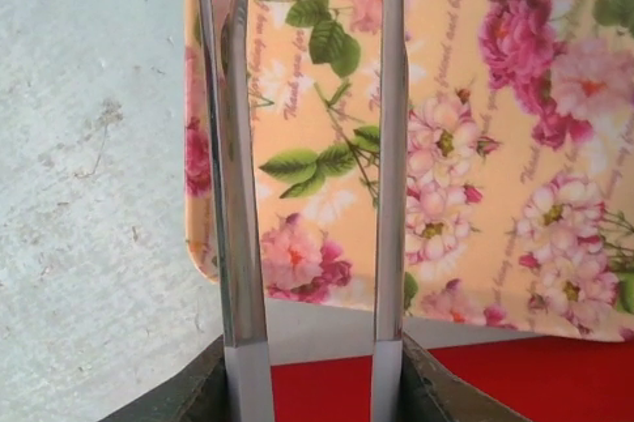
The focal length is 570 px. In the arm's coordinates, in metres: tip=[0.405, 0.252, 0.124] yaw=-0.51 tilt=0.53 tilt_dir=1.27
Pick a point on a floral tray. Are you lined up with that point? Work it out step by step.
Floral tray: at (594, 59)
Going straight down, the gripper lands at: (346, 223)
Gap right in the picture ≈ 0.096 m
Gap up in the picture ≈ 0.068 m
Picture right, in the arm's axes = (cos(yaw), sin(yaw)) = (cos(-0.51), sin(-0.51)) = (0.873, -0.488)
Picture up, in the arm's axes = (-sin(yaw), cos(yaw)) = (0.488, 0.873)
Move = gap right × picture right + gap up × picture up = 0.096 × (0.873, -0.488) + 0.068 × (0.488, 0.873) = (0.117, 0.013) m
Target = tip + move = (0.405, 0.252) + (0.117, 0.013) = (0.522, 0.265) m
Distance to move = √(0.117² + 0.013²) = 0.118 m
Lined up (within 0.02 m)? 0.118 ≥ 0.02, so no
